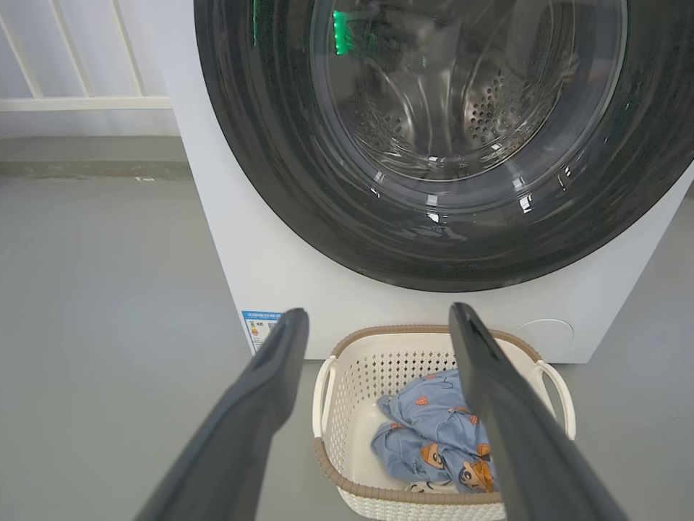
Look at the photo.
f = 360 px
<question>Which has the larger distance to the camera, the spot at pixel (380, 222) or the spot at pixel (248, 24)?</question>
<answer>the spot at pixel (380, 222)</answer>
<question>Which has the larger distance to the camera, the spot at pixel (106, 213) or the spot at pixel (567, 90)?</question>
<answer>the spot at pixel (106, 213)</answer>
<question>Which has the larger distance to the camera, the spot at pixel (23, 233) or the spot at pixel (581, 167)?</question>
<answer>the spot at pixel (23, 233)</answer>
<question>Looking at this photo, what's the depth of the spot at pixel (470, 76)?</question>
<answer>362 mm</answer>
